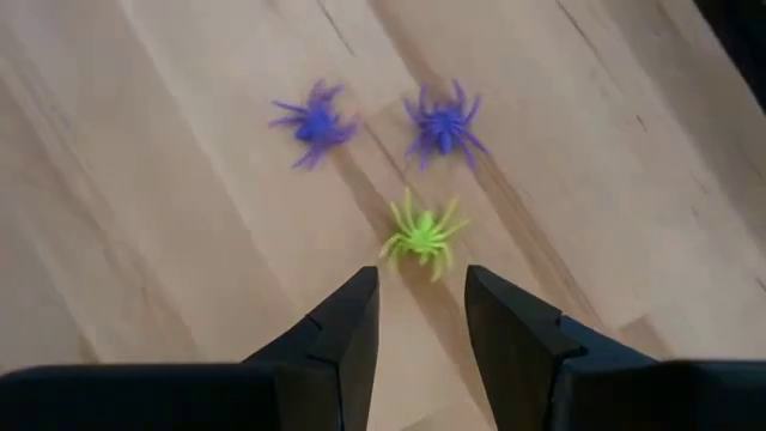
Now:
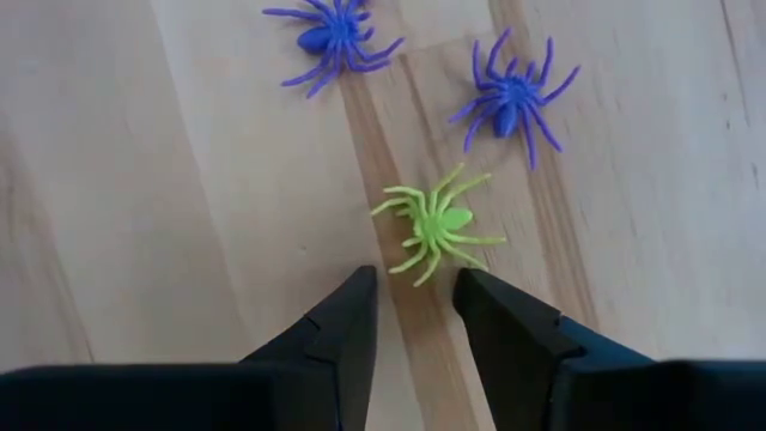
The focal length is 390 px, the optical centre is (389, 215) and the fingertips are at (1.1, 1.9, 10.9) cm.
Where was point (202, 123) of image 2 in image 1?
[252, 205]
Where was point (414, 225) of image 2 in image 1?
[409, 236]
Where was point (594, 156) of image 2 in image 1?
[516, 147]
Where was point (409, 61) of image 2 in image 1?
[369, 124]
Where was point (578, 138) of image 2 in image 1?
[500, 137]
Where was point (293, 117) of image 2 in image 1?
[305, 186]
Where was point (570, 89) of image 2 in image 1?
[481, 107]
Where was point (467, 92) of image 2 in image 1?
[413, 132]
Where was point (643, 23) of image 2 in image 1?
[518, 48]
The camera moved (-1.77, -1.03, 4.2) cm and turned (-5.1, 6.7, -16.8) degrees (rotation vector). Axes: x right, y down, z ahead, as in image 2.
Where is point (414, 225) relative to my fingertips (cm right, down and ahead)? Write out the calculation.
Match in image 1: (409, 236)
Lens distortion: small
Corrected for the turn = (409, 236) rotated by (5.1, -6.7, 16.8) degrees = (362, 200)
Shift in x = 362 - 414 = -52 px
Pixels from centre = 362 - 389 = -27 px
Depth = (focal length * move right - pixels from centre * move ahead) / shift = (390 * (-1.77) - (-27) * 4.2) / (-52) = (-690.3 - (-113.4)) / (-52) = -576.9 / (-52) = 11.1 cm
Right of the camera = (x - centre x) * depth / focal length = (414 - 389) * 11.1 / 390 = 0.7 cm
Down from the camera = (y - centre y) * depth / focal length = (225 - 215) * 11.1 / 390 = 0.3 cm
From the fingertips = (right, down, depth) - fingertips = (0.7, 0.3, 11.1) - (1.1, 1.9, 10.9) = (-0.4, -1.6, 0.2) cm
If I closed now, would that point be between the fingertips? maybe
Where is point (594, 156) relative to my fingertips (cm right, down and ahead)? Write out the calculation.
Match in image 1: (516, 147)
Lens distortion: small
Corrected for the turn = (516, 147) rotated by (5.1, -6.7, 16.8) degrees = (488, 147)
Shift in x = 488 - 594 = -106 px
Pixels from centre = 488 - 389 = 99 px
Depth = (focal length * move right - pixels from centre * move ahead) / shift = (390 * (-1.77) - 99 * 4.2) / (-106) = (-690.3 - 415.8) / (-106) = -1106.1 / (-106) = 10.4 cm
Right of the camera = (x - centre x) * depth / focal length = (594 - 389) * 10.4 / 390 = 5.5 cm
Down from the camera = (y - centre y) * depth / focal length = (156 - 215) * 10.4 / 390 = -1.6 cm
From the fingertips = (right, down, depth) - fingertips = (5.5, -1.6, 10.4) - (1.1, 1.9, 10.9) = (4.4, -3.5, -0.5) cm
If I closed now, would that point be between the fingertips? no
